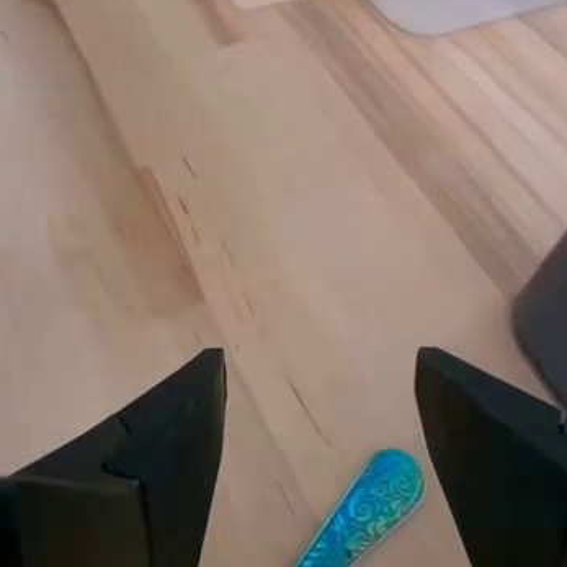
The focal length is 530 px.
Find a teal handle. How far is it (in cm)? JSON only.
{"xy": [383, 499], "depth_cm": 17.4}
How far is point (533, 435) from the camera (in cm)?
6.9
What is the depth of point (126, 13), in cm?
29.1
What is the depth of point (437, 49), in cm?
30.2
